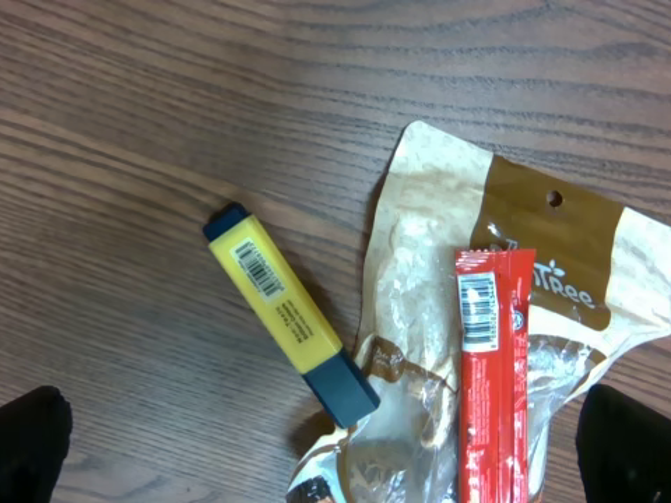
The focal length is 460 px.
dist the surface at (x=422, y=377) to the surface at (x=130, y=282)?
146 millimetres.
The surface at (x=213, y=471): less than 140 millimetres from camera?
No.
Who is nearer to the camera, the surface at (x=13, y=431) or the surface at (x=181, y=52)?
The surface at (x=13, y=431).
